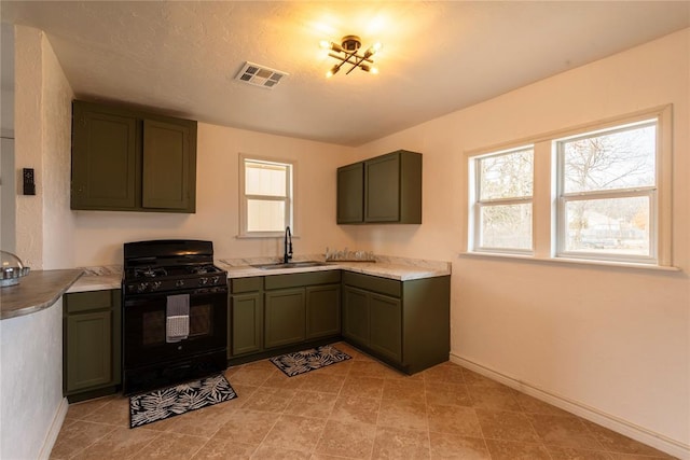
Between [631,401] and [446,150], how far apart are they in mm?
2441

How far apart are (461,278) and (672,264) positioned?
4.98 ft

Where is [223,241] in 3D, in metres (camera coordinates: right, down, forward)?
(-1.38, 0.14, 3.72)

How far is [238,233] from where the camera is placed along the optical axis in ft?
12.5

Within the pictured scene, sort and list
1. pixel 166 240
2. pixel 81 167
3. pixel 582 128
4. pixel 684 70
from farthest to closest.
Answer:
pixel 166 240
pixel 81 167
pixel 582 128
pixel 684 70

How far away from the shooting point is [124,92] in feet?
9.09

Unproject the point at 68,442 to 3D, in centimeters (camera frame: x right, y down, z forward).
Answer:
(-172, 132, 204)

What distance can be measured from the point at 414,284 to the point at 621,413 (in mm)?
1640

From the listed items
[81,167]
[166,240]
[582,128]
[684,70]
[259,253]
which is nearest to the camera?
[684,70]

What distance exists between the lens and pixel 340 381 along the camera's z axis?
9.37 ft

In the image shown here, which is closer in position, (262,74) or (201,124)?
(262,74)

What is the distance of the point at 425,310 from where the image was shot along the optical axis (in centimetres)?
314

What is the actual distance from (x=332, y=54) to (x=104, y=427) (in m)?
2.90

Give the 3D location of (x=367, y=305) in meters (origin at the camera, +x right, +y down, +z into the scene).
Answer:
(0.23, 0.79, 3.44)

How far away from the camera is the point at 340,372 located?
305 cm

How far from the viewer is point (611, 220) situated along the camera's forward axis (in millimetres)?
2283

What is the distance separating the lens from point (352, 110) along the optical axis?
10.6 feet

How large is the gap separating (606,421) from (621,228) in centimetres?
131

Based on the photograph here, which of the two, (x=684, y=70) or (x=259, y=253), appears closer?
(x=684, y=70)

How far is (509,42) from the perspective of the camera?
2062 millimetres

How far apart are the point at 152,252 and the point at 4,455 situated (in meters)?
2.06

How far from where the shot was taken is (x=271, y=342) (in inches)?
132

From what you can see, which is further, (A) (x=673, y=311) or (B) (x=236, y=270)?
(B) (x=236, y=270)
